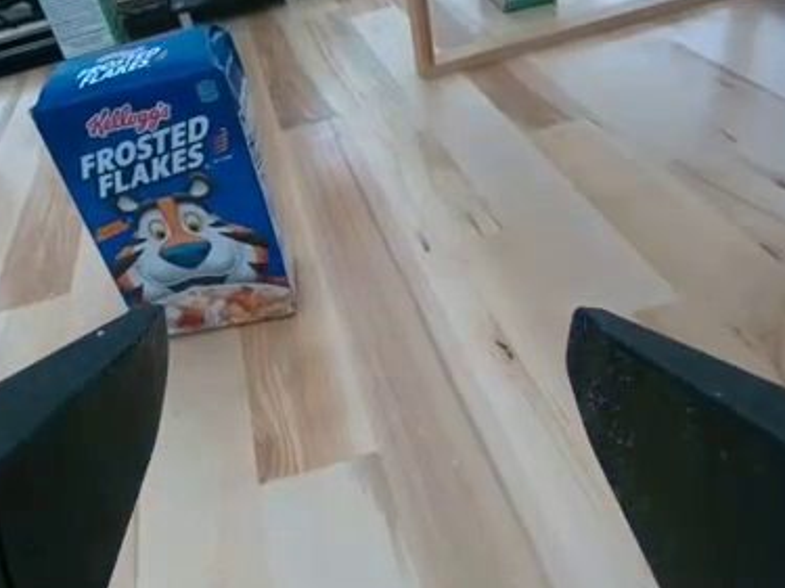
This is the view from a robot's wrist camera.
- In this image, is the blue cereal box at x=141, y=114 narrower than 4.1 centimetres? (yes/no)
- No.
